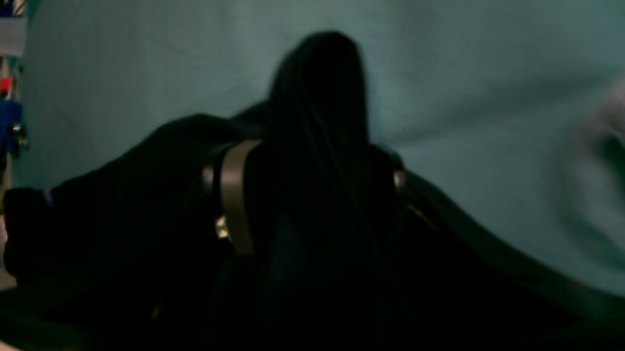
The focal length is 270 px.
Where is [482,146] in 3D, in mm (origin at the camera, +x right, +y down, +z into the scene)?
(59, -10, 93)

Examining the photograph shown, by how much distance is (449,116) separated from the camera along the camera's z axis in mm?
98

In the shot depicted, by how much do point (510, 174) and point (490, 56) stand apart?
41mm

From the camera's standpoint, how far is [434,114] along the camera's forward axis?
0.10m

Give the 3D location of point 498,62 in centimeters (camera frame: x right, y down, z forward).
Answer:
(6.2, -3.8, 8.9)

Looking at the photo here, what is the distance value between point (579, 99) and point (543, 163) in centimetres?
2.1

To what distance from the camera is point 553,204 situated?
84mm

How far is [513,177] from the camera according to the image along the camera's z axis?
0.291ft

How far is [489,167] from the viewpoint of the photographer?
92 millimetres

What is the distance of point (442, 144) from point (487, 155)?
1.5 cm

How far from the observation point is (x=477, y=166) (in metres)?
0.09

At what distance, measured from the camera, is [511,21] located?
0.09 meters

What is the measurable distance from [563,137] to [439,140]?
35 millimetres

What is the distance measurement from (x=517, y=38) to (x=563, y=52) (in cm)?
1.4

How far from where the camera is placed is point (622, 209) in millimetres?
75

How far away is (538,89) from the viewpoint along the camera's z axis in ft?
0.28

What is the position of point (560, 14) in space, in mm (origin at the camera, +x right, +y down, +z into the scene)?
(76, -49, 80)

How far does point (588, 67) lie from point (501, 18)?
0.03 m
